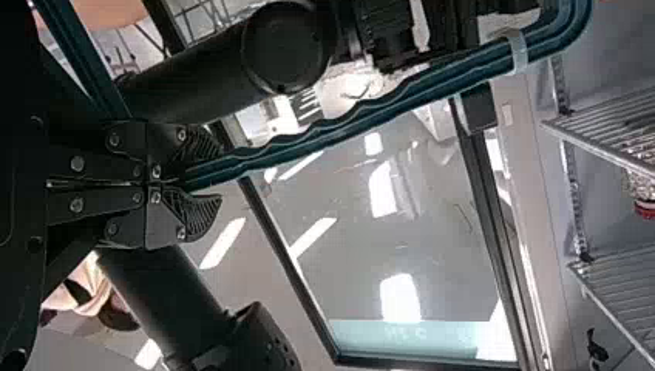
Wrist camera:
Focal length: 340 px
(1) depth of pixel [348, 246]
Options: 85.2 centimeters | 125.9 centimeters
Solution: 85.2 centimeters
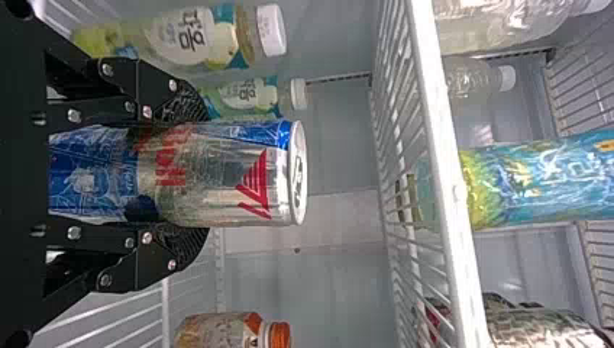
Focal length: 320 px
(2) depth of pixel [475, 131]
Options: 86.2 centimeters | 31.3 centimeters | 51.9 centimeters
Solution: 51.9 centimeters
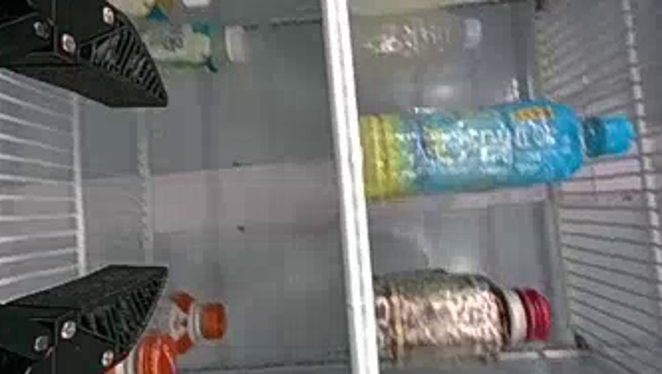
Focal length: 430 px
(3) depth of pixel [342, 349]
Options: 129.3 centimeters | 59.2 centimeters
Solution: 59.2 centimeters
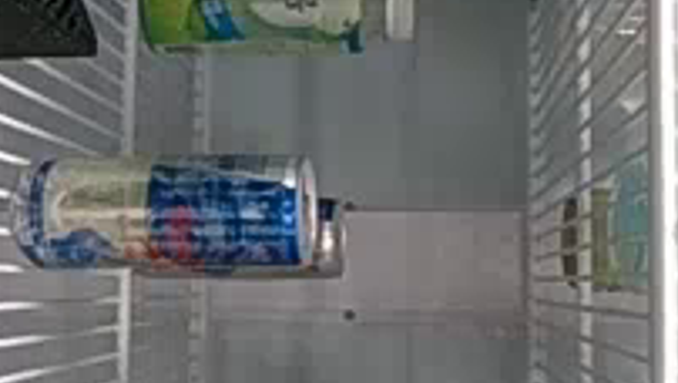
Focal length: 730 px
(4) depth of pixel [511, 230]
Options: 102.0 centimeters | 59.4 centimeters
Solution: 59.4 centimeters
